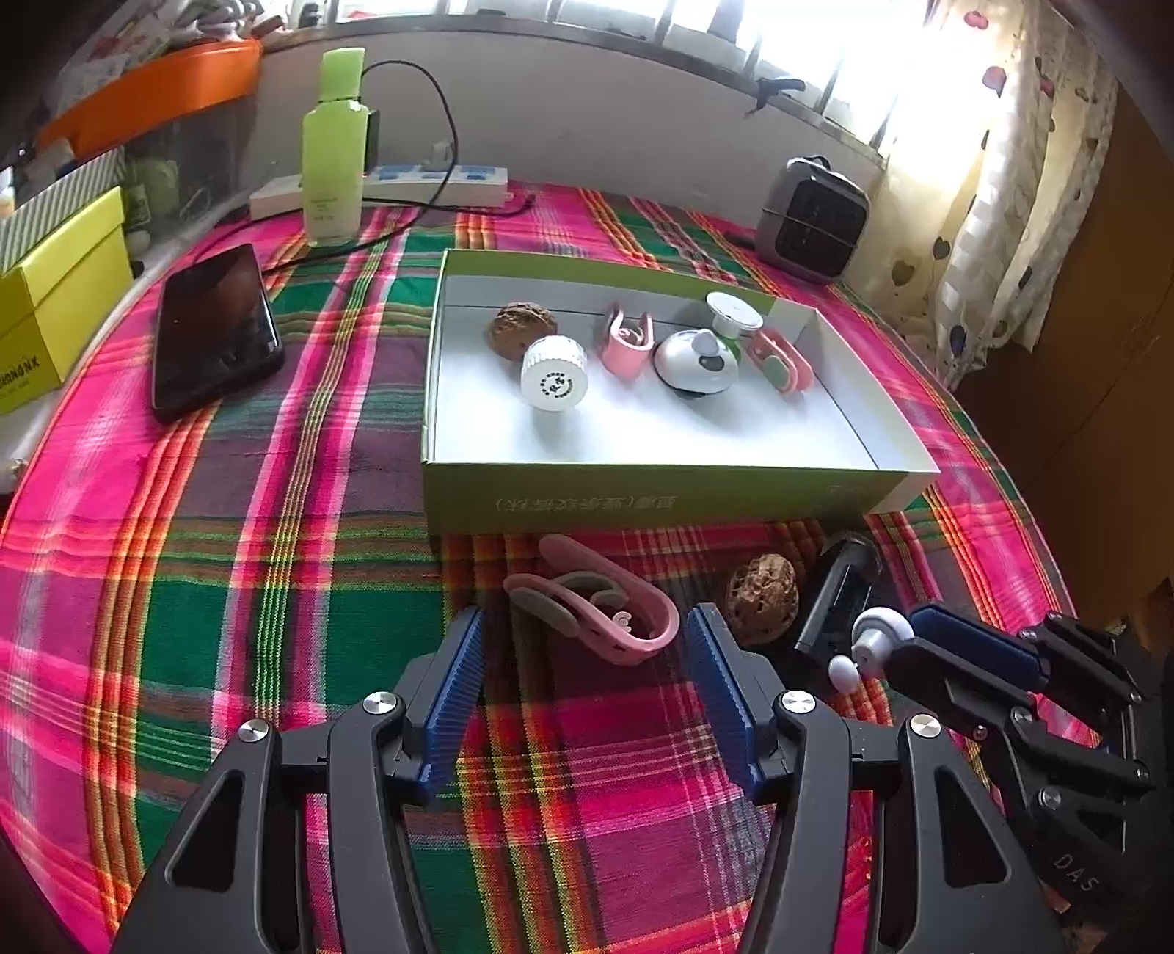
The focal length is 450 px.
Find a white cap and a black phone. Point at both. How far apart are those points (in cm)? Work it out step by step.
White cap: pixel (555, 373), depth ≈ 17.1 cm
Black phone: pixel (213, 331), depth ≈ 16.3 cm
Offset across the image ≈ 18.6 cm
Depth offset = 17.1 − 16.3 = 0.8 cm
Straight-line distance = √(offset across the image² + depth offset²) = √(18.6² + 0.8²) = 18.6 cm
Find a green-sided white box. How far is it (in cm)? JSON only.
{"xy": [661, 503], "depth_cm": 14.8}
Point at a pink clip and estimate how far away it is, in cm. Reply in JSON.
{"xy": [595, 610], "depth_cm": 12.4}
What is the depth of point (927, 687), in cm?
9.3
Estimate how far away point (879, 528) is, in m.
0.196
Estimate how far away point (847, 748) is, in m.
0.060
